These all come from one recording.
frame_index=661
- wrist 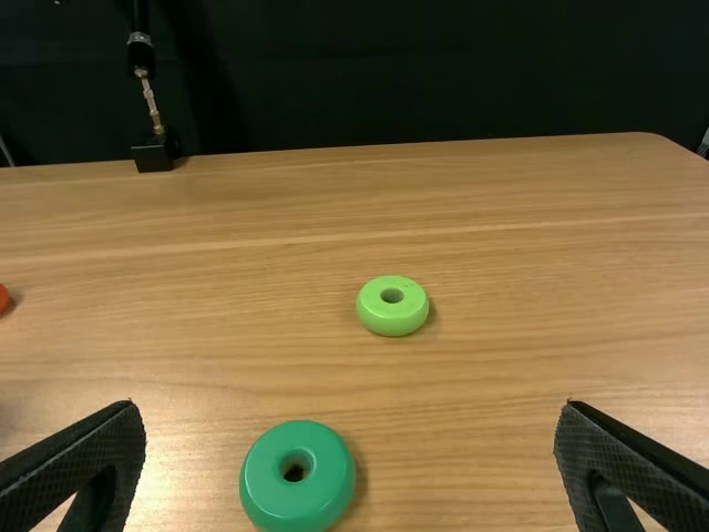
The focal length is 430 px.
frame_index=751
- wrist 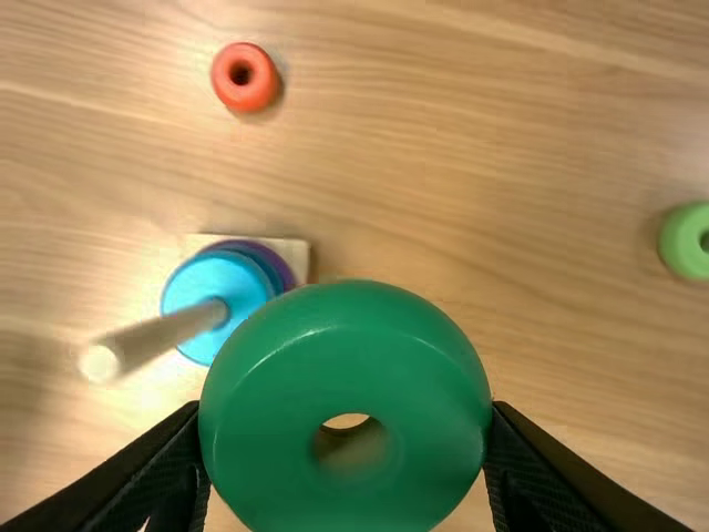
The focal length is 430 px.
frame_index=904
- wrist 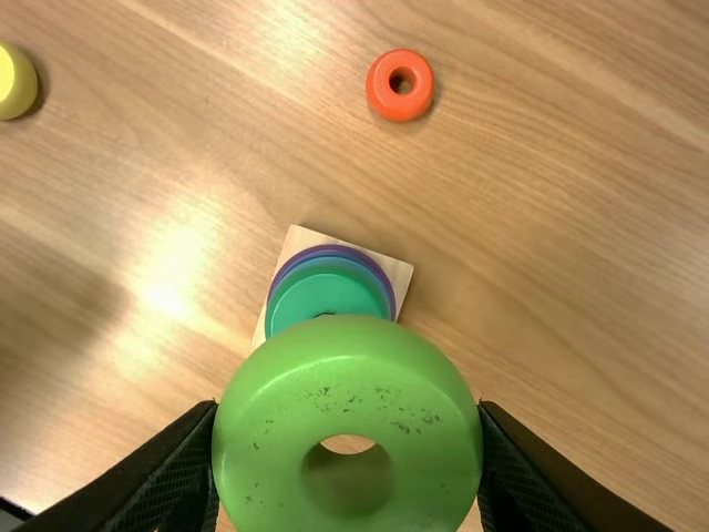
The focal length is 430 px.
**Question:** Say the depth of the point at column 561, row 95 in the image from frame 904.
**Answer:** about 286 mm

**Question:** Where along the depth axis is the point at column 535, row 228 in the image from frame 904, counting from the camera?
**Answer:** about 292 mm

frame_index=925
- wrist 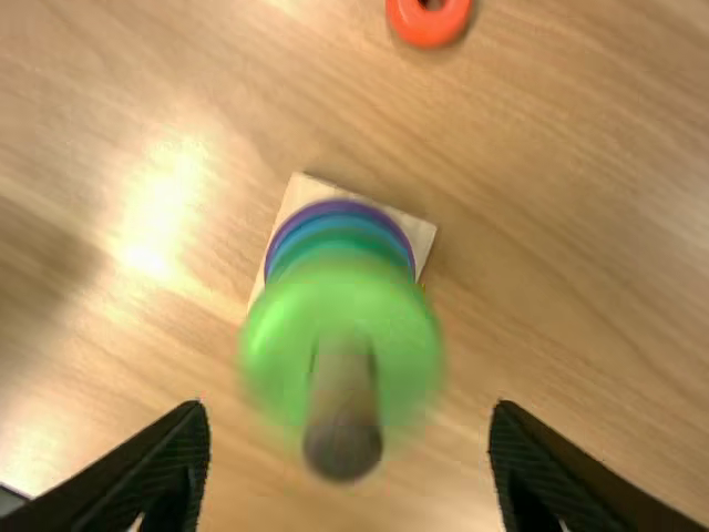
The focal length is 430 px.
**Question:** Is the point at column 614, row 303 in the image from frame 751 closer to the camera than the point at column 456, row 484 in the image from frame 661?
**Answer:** no

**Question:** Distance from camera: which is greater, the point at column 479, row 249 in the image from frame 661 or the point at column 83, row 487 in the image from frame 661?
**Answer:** the point at column 479, row 249 in the image from frame 661

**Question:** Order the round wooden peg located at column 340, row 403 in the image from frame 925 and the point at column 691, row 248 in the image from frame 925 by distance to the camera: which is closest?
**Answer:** the round wooden peg located at column 340, row 403 in the image from frame 925

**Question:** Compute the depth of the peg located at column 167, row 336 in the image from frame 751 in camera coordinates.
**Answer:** about 149 mm

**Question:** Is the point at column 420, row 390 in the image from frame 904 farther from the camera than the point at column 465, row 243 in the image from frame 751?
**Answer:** no

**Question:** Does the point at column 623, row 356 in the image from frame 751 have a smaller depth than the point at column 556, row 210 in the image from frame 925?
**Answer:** no

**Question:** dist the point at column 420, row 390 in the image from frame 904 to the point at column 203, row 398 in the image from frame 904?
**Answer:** about 260 mm

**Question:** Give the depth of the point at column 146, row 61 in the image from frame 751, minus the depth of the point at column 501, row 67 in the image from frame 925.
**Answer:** 62 mm

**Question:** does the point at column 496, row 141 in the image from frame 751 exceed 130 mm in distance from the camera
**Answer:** yes

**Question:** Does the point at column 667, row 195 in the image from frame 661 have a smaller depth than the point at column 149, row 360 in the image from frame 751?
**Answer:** no

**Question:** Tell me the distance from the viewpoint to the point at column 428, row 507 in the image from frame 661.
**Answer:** about 215 mm

